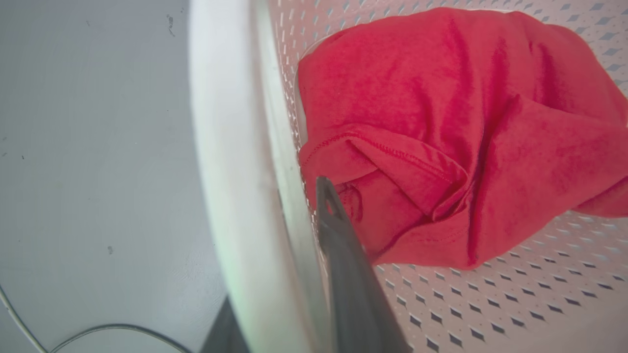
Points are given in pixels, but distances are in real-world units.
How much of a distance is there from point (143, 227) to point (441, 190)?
458 mm

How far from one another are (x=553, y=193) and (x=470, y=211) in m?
0.06

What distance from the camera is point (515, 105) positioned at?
6.72 inches

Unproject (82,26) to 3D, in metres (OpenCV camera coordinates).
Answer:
(-0.430, -0.267, 0.421)

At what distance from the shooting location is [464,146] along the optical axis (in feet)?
0.57

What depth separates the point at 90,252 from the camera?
39.9 centimetres

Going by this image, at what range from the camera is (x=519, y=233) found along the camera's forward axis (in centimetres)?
17.3

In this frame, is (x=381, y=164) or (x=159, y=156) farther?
(x=159, y=156)

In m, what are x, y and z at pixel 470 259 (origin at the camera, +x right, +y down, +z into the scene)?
(0.118, 0.069, 0.176)

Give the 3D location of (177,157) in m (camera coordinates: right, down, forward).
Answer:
(-0.236, -0.020, 0.416)

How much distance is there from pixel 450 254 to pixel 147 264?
45.6cm

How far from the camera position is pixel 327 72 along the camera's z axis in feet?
0.65

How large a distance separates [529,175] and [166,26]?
22.35 inches

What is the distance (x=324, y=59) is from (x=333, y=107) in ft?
0.14

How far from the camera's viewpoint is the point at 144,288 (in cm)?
39.6

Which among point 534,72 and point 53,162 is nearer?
point 534,72

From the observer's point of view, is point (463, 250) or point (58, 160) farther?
point (58, 160)

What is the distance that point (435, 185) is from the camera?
0.18 meters

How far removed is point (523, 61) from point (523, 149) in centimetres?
6.9

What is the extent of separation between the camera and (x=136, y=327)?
386 millimetres

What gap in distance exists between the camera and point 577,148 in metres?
0.16
